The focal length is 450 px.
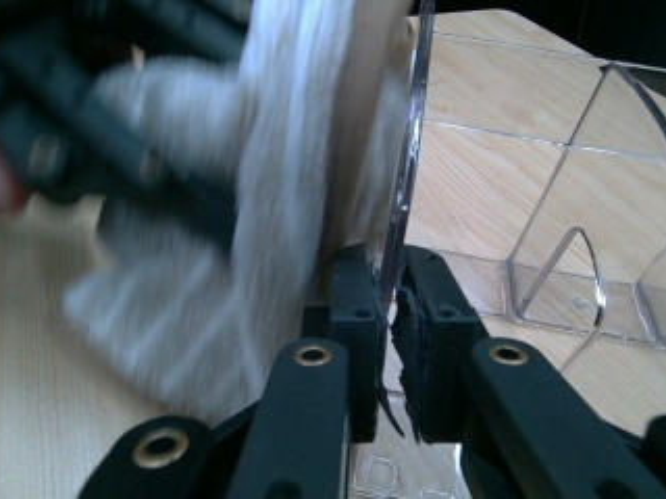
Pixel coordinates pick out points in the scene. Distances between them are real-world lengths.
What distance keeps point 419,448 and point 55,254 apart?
0.708 ft

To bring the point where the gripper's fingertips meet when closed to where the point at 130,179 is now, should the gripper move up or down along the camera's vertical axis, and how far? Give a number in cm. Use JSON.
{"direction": "up", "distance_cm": 2.4}

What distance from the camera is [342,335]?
0.250 feet

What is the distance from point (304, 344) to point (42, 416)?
0.176 m

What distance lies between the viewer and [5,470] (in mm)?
176

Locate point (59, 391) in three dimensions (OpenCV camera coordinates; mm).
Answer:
(-119, 62, 199)

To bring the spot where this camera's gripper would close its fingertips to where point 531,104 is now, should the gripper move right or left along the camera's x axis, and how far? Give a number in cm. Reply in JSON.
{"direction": "right", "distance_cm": 16.9}

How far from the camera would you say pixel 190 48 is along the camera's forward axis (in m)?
0.135

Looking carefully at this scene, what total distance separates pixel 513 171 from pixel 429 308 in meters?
0.293

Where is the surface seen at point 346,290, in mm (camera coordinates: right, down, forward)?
(3, 8, 87)

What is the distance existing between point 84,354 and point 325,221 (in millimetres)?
168

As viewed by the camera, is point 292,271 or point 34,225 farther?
point 34,225

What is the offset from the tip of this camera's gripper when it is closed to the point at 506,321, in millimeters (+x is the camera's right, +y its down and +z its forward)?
(81, 32, 126)

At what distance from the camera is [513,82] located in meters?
0.437

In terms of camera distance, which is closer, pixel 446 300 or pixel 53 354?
pixel 446 300

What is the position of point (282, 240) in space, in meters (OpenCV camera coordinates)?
(-0.013, -0.002, 0.120)

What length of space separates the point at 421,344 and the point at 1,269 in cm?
25.3

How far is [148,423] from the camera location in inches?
2.31

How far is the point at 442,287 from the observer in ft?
0.282

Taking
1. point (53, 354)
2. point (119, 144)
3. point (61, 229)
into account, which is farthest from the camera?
point (61, 229)

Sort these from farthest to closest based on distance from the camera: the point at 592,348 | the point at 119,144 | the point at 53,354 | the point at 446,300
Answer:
the point at 592,348
the point at 53,354
the point at 119,144
the point at 446,300

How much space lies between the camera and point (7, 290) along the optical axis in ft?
0.770

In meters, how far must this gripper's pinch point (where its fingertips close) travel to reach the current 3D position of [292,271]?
0.023

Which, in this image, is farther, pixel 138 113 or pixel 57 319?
pixel 57 319

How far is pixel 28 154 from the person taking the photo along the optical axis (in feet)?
0.361

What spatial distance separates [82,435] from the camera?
0.614 ft

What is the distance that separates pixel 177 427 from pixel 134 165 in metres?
0.076
